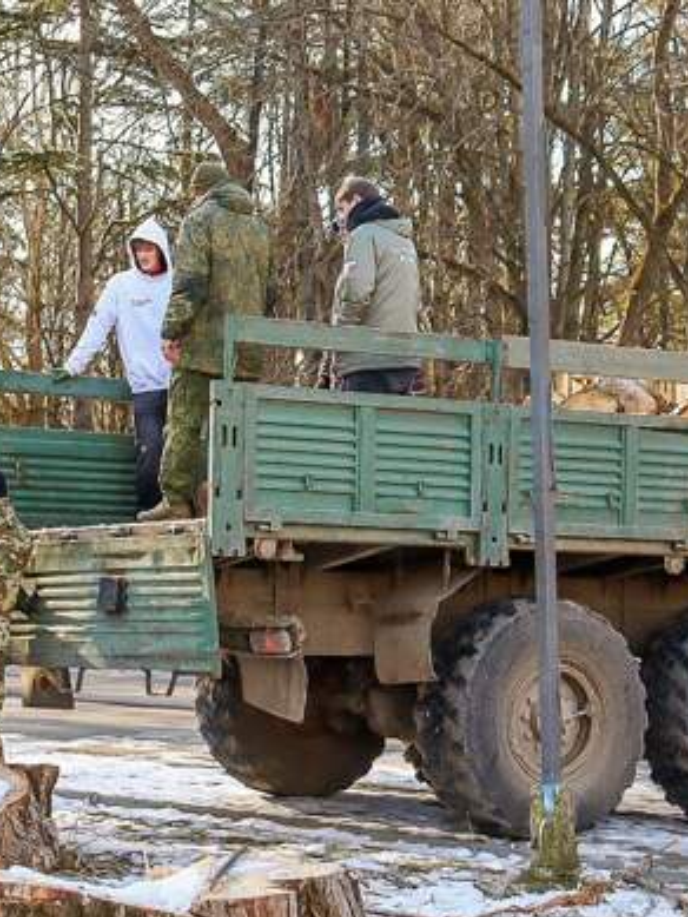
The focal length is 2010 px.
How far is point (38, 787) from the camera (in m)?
8.980
